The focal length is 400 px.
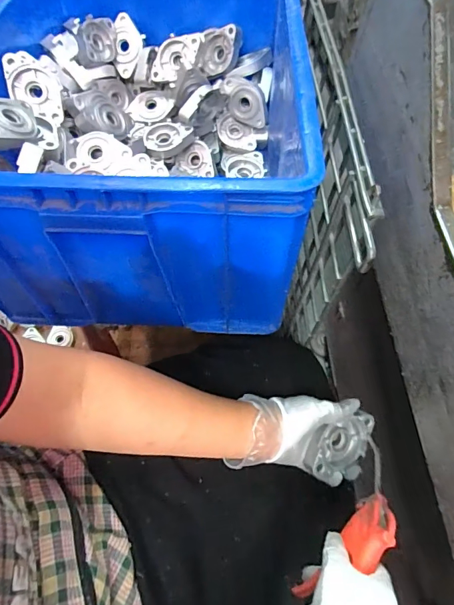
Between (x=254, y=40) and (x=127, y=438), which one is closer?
(x=127, y=438)

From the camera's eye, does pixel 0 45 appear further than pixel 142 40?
No

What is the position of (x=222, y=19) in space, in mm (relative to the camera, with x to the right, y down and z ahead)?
(-10, -517, 680)

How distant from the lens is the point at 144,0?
25.39 inches

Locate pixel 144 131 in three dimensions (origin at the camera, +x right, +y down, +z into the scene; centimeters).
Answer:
(-14.2, -29.8, 66.2)

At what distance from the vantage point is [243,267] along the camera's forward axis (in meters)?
0.45

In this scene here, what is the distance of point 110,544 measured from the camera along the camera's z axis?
0.41 meters

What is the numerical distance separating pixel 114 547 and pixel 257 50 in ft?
2.57

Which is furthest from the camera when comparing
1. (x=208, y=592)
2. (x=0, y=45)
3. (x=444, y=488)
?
(x=0, y=45)

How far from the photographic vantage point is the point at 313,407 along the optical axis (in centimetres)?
48.7

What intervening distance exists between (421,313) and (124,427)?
30.1 cm

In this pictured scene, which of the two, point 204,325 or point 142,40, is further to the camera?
point 142,40

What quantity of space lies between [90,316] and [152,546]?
0.29 m

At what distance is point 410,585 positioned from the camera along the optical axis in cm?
66.9

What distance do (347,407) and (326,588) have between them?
0.20m

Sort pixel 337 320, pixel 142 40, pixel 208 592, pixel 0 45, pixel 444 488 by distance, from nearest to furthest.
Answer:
pixel 444 488, pixel 208 592, pixel 0 45, pixel 142 40, pixel 337 320

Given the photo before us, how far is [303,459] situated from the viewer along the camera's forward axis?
524 mm

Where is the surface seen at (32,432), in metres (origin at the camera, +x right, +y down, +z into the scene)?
(-0.162, 0.105, 0.347)

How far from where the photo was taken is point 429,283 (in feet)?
1.23

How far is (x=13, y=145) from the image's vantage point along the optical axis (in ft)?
1.52

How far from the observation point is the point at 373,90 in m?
0.47

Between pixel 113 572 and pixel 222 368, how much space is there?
0.22 meters

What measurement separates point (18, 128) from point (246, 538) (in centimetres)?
54.6
